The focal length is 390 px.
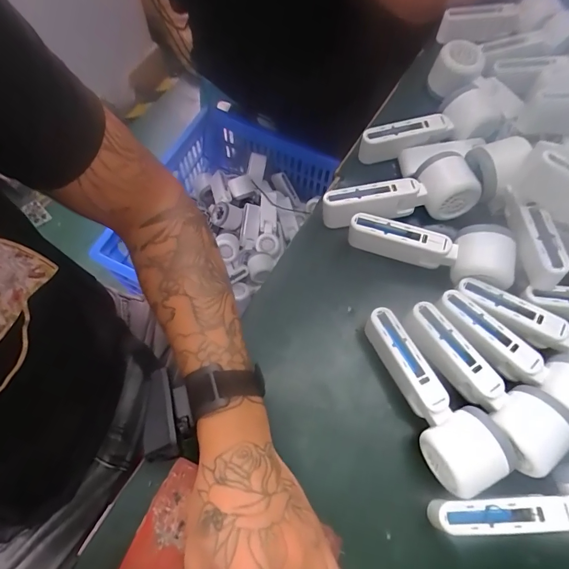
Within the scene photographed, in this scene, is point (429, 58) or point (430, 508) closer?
point (430, 508)

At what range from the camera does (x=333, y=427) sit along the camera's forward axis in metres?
0.352

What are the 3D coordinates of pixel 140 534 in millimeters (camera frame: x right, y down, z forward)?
(-107, 187, 292)

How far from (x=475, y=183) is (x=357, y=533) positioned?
0.346 m

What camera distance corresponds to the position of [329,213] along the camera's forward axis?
42.0 centimetres

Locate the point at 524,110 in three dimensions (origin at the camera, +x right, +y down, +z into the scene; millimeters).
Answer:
(251, -182, 408)

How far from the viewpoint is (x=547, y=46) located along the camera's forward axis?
491mm

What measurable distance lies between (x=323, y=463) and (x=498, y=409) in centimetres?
15.7

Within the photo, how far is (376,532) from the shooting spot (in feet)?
1.081

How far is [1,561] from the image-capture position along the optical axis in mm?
422

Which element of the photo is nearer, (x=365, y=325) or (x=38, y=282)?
(x=38, y=282)

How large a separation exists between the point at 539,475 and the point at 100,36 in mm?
1497

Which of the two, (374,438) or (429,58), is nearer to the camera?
(374,438)

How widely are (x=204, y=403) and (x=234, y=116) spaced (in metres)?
0.730

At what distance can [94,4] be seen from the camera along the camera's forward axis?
113.6 cm

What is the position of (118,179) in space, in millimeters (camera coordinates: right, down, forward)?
(-134, -86, 317)

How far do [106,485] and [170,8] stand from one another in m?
0.862

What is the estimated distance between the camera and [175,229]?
1.145ft

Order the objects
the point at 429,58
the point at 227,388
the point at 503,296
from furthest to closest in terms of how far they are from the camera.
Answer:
the point at 429,58, the point at 503,296, the point at 227,388

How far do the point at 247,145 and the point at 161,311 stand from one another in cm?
63.8

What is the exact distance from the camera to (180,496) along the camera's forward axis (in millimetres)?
303

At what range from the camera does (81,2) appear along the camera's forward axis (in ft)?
3.730

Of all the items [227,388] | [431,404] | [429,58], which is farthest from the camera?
[429,58]
